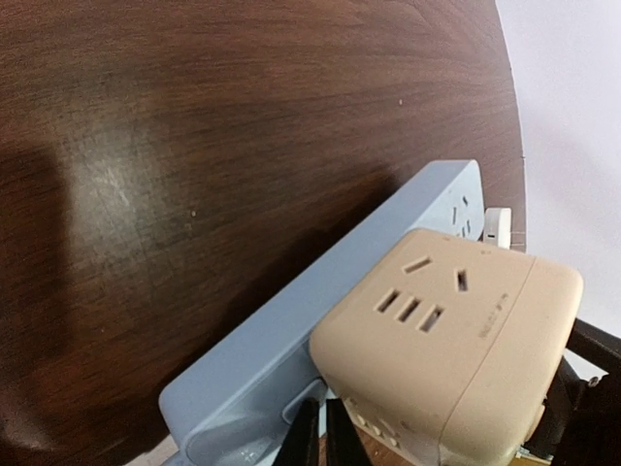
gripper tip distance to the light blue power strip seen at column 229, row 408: 3 centimeters.
